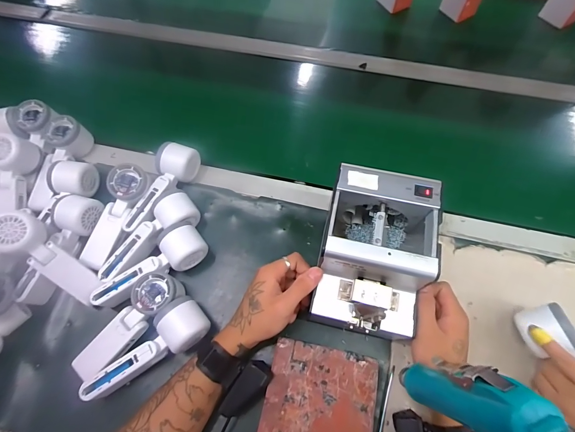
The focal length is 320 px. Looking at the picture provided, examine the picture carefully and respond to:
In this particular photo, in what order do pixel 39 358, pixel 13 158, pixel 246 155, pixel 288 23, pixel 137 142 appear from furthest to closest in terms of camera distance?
1. pixel 246 155
2. pixel 137 142
3. pixel 288 23
4. pixel 13 158
5. pixel 39 358

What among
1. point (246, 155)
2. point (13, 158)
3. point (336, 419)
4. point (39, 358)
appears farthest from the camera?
point (246, 155)

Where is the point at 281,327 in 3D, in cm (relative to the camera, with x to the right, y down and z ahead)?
(-0.7, 13.4, 38.4)

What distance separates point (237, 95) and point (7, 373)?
0.99 metres

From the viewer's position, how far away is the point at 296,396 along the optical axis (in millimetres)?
382

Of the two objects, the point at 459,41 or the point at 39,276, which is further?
the point at 459,41

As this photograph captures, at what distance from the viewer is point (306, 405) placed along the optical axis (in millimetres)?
377

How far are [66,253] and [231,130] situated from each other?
85.2cm

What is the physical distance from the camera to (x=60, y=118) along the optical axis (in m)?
0.53

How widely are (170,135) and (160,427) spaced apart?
0.89 meters

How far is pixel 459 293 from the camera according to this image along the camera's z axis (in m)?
0.47

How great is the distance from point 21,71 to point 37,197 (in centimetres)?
82.4

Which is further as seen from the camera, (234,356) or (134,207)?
(134,207)

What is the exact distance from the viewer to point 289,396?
1.253ft

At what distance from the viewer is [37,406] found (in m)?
0.40

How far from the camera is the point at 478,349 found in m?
0.43

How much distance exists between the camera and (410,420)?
1.219ft

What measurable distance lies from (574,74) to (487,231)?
66.7 cm

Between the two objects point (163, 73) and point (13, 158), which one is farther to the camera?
point (163, 73)

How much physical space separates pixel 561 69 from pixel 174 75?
3.642ft

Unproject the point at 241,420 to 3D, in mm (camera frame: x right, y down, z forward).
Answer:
(-59, 261, 406)

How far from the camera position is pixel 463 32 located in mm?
798

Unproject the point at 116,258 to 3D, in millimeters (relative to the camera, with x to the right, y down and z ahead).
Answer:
(-245, 61, 456)
